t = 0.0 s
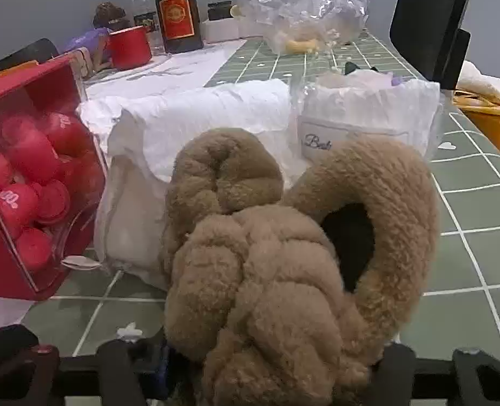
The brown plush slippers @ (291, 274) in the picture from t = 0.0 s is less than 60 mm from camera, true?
No
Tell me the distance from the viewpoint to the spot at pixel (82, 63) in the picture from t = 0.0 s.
About 843 mm
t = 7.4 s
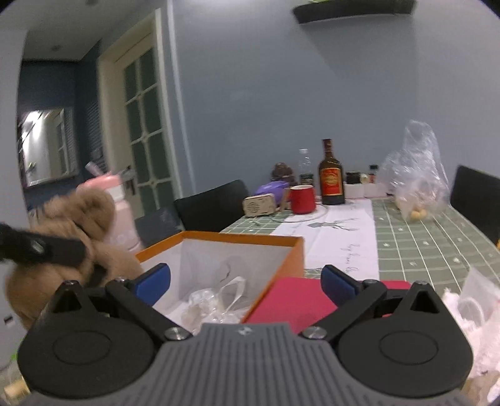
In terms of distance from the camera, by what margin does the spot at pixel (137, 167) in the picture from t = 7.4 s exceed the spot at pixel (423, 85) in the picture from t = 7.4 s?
About 1040 mm
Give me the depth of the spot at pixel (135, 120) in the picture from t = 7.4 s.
About 1598 mm
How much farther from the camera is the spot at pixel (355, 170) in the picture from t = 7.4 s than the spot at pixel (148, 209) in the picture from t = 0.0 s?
733 mm
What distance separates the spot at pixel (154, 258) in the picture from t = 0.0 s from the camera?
About 207 mm
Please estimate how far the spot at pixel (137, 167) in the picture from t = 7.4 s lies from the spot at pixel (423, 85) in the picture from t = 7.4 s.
About 1966 mm
